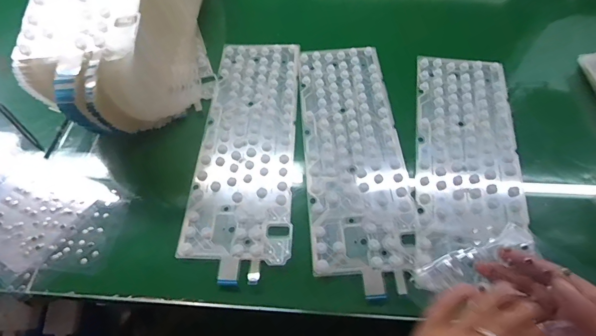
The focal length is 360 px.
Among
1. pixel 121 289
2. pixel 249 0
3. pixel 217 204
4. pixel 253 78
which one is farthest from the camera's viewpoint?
pixel 249 0

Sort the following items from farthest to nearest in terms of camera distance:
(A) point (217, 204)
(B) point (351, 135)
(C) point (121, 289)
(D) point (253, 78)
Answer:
(D) point (253, 78) > (B) point (351, 135) > (A) point (217, 204) > (C) point (121, 289)

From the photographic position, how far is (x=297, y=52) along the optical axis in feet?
1.799

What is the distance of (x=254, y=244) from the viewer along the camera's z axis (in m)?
0.385

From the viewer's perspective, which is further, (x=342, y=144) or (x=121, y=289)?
(x=342, y=144)

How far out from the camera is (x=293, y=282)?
362 mm

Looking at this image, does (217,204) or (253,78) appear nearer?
(217,204)

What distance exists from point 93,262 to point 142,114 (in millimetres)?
181

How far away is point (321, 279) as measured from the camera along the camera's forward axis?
36.3 centimetres

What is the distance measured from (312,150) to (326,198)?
7.1 centimetres

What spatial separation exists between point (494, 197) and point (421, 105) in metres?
0.155

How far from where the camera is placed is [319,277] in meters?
0.364

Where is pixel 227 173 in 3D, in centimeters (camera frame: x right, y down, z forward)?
(-8.7, 0.7, 43.6)

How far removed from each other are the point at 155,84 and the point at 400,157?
0.319 metres

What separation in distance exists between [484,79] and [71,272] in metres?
0.560

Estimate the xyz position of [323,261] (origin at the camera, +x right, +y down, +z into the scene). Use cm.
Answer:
(2.7, 9.7, 37.2)

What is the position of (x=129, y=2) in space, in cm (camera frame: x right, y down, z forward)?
(-17.6, -17.3, 37.2)

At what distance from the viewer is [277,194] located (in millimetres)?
417

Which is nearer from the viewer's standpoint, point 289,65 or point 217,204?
point 217,204

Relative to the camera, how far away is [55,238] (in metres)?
0.397

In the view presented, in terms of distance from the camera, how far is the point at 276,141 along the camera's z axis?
461 mm

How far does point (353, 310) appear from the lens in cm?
34.7

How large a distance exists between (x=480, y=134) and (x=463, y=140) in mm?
22
